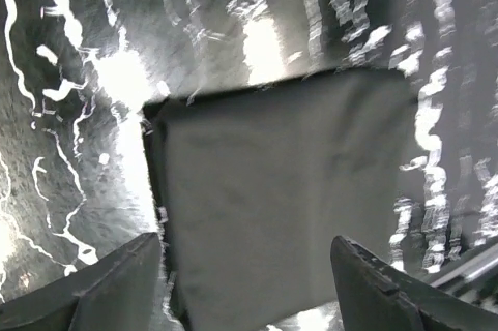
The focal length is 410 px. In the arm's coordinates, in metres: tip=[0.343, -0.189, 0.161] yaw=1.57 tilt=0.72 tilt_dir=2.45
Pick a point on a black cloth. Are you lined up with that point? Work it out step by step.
Black cloth: pixel (268, 172)
Spot straight below the gripper: (141, 159)
Error right in the image ≈ 0.081 m
Error up in the image ≈ -0.012 m
Image right, in the arm's axes = (cos(yaw), sin(yaw)) = (cos(1.57), sin(1.57)) = (0.001, 1.000)
Image up, in the arm's axes = (-sin(yaw), cos(yaw)) = (-1.000, 0.001)
Move = error right · image right + error up · image up = 0.081 · (0.001, 1.000) + (-0.012) · (-1.000, 0.001) = (0.012, 0.081) m
Goal = tip + move = (0.343, -0.189) + (0.012, 0.081) = (0.355, -0.108) m
Distance to move = √(0.012² + 0.081²) = 0.082 m
Lined up (within 0.02 m)? 0.082 ≥ 0.02, so no
